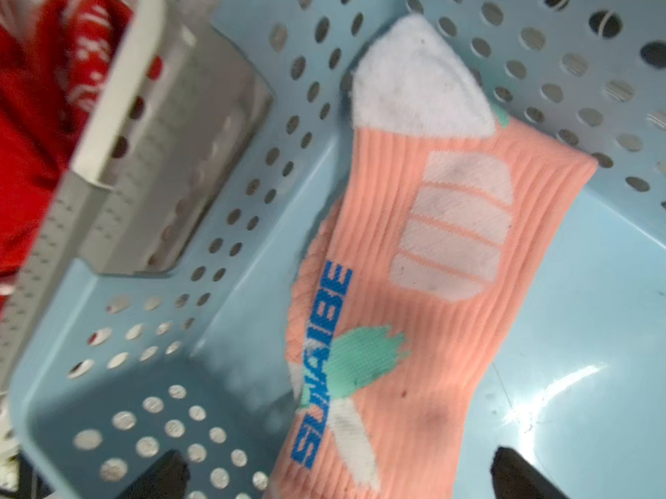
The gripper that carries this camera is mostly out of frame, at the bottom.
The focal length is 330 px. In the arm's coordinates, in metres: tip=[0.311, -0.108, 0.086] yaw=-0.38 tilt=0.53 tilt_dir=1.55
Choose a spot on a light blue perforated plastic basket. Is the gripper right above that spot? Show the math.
Light blue perforated plastic basket: at (653, 323)
Going straight down, the gripper lands at: (365, 419)
Error right in the image ≈ 0.120 m
Error up in the image ≈ 0.036 m
Image right, in the arm's axes = (cos(yaw), sin(yaw)) = (cos(-0.38), sin(-0.38)) = (0.929, -0.371)
Image up, in the arm's axes = (-sin(yaw), cos(yaw)) = (0.371, 0.929)
Move = error right × image right + error up × image up = 0.120 × (0.929, -0.371) + 0.036 × (0.371, 0.929) = (0.125, -0.011) m
Target = tip + move = (0.311, -0.108) + (0.125, -0.011) = (0.436, -0.119) m
Length of the move = √(0.125² + (-0.011)²) = 0.125 m
Lined up (within 0.02 m)? 0.125 ≥ 0.02, so no
